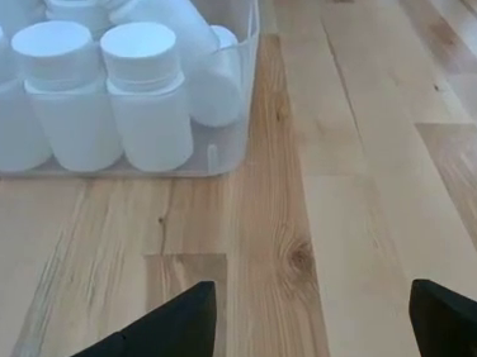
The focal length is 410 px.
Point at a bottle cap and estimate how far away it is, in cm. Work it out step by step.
Position in the image: (138, 44)
Endpoints: (105, 61), (175, 51)
Size in the image = √((175 - 105)² + (61 - 51)²) = 71 px
Physical size ≈ 3.3 cm
Depth = focal length × physical size / size in the image = 410 × 3.3 / 71 = 19.1 cm
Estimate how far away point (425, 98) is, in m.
0.317
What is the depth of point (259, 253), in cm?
20.7
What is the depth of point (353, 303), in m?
0.191
